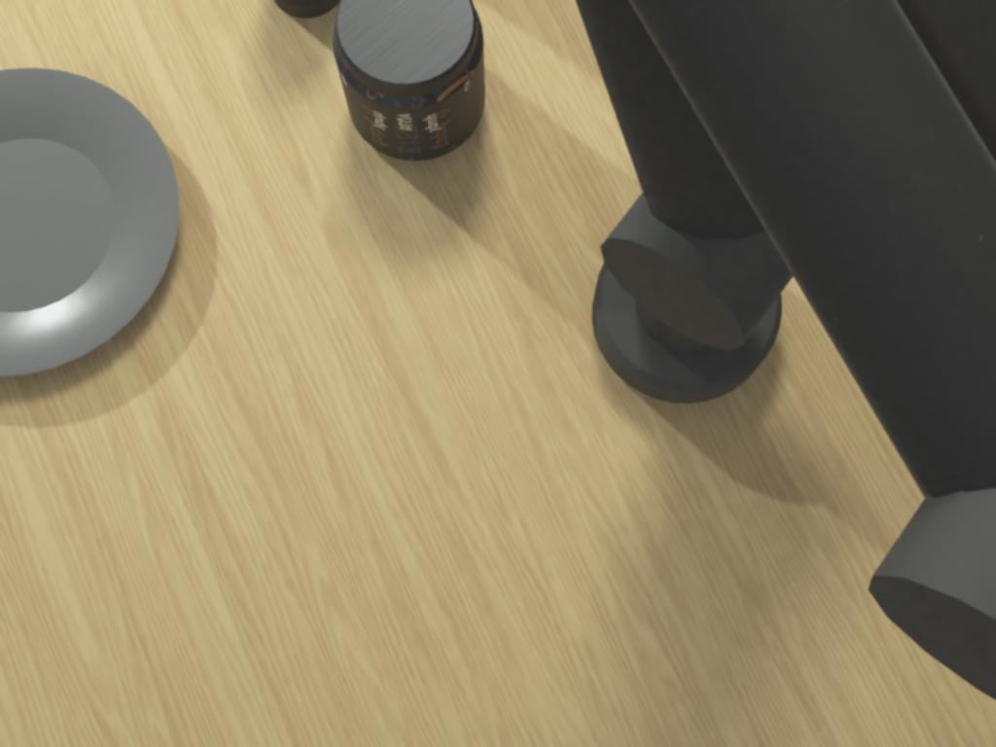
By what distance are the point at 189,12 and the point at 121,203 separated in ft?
0.468

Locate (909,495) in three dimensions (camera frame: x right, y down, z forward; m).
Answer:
(0.246, 0.073, 0.755)

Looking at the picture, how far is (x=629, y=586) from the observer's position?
0.742 meters

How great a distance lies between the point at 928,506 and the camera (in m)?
0.367

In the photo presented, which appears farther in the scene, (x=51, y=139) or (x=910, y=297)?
(x=51, y=139)

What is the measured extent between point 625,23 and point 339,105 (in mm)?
389

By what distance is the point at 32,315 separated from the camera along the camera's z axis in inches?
30.70

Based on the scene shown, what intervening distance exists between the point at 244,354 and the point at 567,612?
0.825 feet

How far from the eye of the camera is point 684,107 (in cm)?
50.3

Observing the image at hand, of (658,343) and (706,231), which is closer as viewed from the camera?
(706,231)

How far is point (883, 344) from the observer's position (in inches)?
14.00

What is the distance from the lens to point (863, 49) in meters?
0.349

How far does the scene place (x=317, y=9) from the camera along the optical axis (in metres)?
0.828

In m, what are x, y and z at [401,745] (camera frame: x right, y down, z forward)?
(-0.055, 0.212, 0.720)

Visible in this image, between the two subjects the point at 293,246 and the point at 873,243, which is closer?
the point at 873,243

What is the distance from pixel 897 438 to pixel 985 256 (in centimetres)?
5.9

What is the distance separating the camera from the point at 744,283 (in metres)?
0.589

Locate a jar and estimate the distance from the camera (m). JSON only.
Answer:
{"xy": [411, 73], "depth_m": 0.716}
